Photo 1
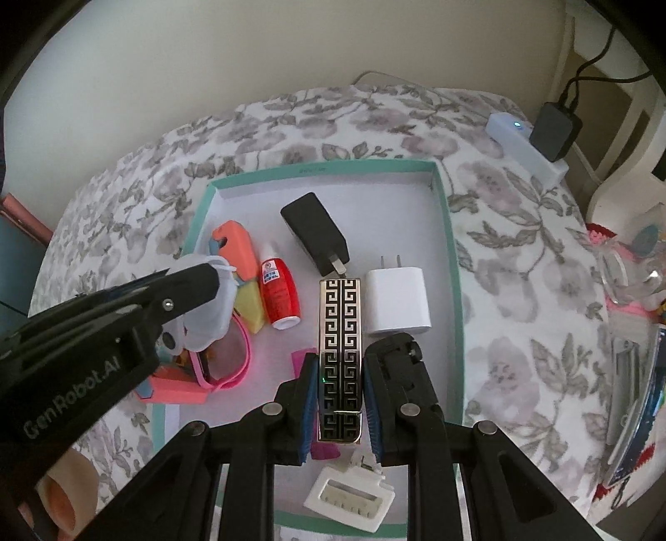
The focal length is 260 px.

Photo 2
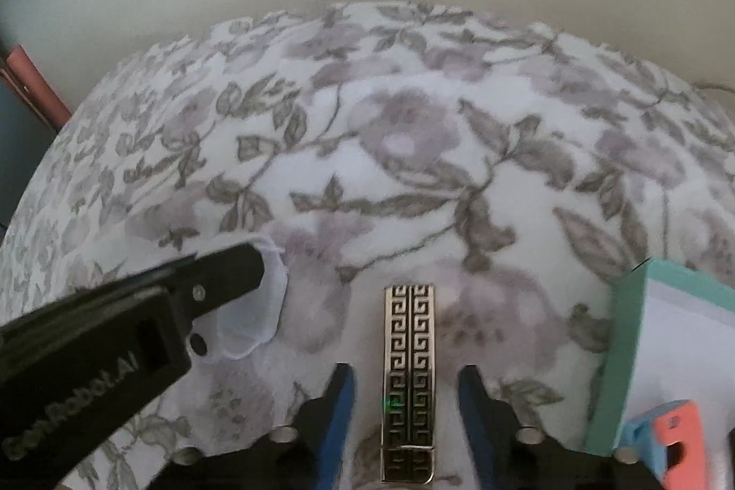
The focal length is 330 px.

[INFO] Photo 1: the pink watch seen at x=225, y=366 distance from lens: 7.5 in
